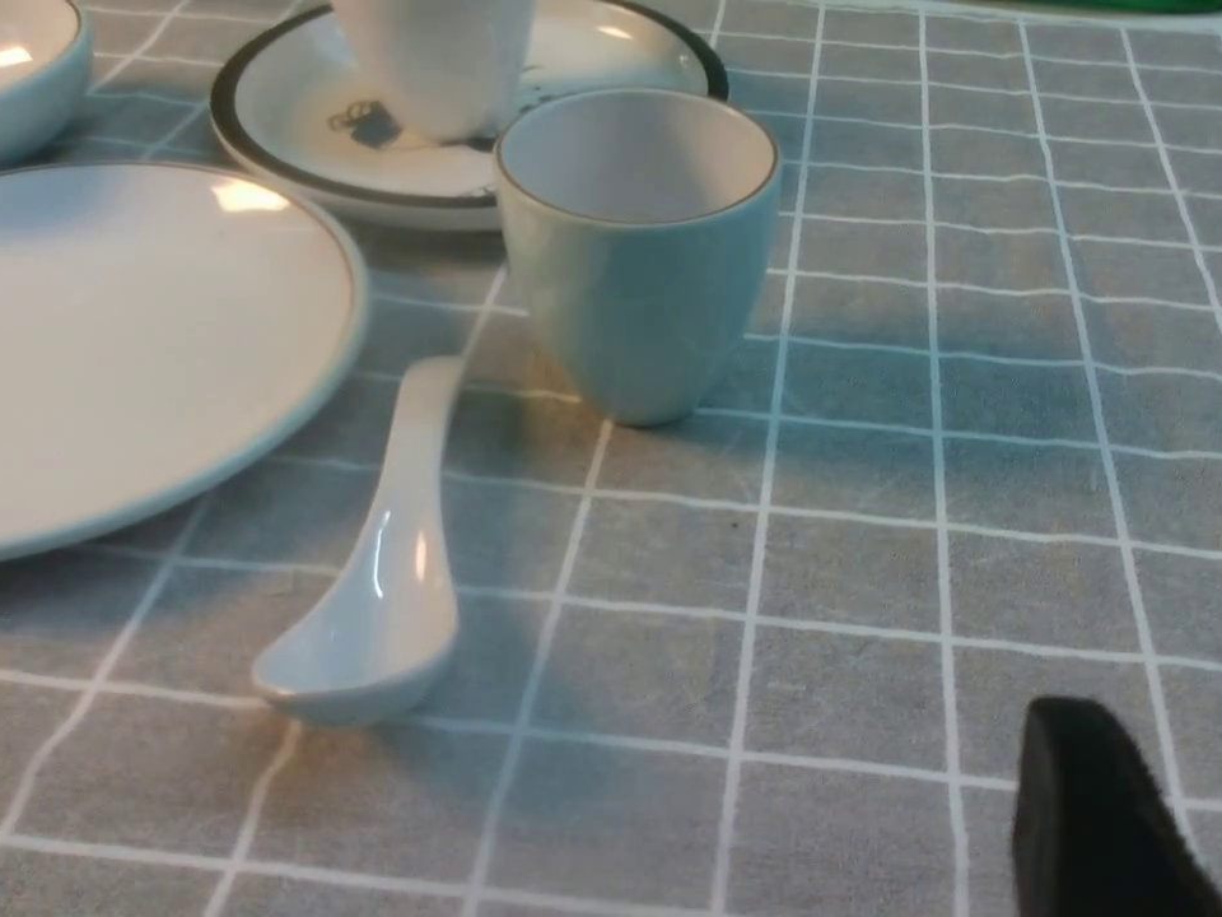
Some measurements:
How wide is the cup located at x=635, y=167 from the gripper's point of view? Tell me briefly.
The cup located at x=635, y=167: about 6.8 centimetres.
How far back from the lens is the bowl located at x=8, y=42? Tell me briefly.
Roughly 45.9 centimetres from the viewpoint.
